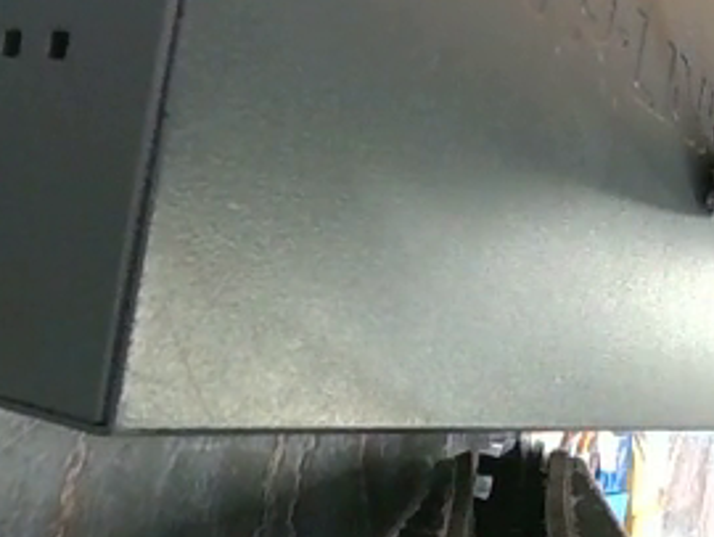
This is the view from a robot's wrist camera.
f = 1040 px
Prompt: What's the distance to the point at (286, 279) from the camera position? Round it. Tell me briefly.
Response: From the lens, the point at (286, 279) is about 8 cm away.

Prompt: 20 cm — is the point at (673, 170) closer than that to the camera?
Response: yep

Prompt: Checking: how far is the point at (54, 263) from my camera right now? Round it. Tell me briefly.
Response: In this image, the depth of the point at (54, 263) is roughly 7 cm.

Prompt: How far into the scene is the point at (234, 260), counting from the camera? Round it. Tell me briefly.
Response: Looking through the camera, the point at (234, 260) is about 8 cm away.

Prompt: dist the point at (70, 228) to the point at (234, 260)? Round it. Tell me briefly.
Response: Between the point at (70, 228) and the point at (234, 260), the distance is 1 cm.

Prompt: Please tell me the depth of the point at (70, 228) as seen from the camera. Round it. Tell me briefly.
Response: Relative to the camera, the point at (70, 228) sits at a depth of 7 cm.

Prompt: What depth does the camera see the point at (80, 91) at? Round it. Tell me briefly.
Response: The z-distance from the camera to the point at (80, 91) is 7 cm.

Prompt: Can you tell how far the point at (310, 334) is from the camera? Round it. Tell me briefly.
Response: The point at (310, 334) appears at a camera distance of 9 cm.

